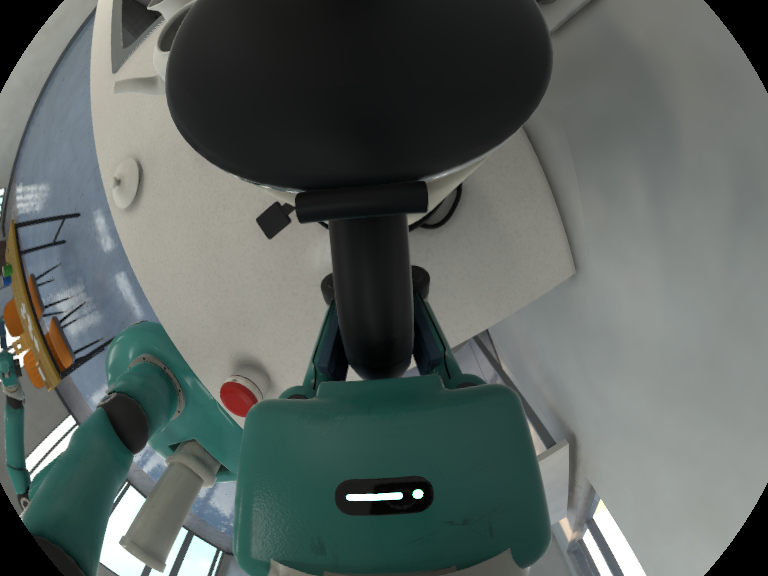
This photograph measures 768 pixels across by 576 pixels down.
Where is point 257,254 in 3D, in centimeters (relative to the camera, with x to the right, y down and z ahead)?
(-15.9, -4.2, 29.7)

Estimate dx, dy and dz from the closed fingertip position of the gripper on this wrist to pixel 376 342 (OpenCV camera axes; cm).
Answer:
(0.3, 3.3, -6.4)

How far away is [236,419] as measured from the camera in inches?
14.70

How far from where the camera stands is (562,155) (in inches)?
8.82

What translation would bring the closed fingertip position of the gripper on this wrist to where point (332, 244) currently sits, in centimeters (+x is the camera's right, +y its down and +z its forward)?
(-1.0, 0.6, -6.4)

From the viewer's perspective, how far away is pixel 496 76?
0.041 m

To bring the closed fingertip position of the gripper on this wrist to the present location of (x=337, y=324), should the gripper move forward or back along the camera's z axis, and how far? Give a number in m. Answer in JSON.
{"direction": "back", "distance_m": 0.047}

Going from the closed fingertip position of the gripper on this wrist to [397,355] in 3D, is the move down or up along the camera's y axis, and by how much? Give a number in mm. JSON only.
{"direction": "down", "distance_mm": 38}

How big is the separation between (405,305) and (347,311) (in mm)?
16

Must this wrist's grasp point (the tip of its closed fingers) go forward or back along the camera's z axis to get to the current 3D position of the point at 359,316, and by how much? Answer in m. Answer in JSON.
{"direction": "back", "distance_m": 0.066}

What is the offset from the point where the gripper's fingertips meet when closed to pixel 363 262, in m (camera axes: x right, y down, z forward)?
(-0.001, 0.011, -0.069)

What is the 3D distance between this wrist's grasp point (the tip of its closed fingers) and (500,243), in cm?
22.8

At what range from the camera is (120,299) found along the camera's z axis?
123.3 cm

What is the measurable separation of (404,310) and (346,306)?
0.053 ft

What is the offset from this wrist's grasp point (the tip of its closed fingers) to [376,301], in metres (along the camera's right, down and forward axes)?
(0.003, 0.021, -0.067)

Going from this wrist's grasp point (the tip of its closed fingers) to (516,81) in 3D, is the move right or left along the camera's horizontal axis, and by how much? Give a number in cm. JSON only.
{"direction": "right", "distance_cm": 3.6}

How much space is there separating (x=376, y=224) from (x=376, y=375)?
0.047m

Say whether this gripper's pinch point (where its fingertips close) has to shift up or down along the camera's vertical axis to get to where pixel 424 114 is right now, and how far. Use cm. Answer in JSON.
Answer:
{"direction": "up", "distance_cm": 1.7}

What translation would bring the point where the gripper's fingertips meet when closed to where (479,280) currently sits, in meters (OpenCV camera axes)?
(0.126, 0.008, 0.179)

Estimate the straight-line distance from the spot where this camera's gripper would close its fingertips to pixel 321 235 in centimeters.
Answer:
17.9
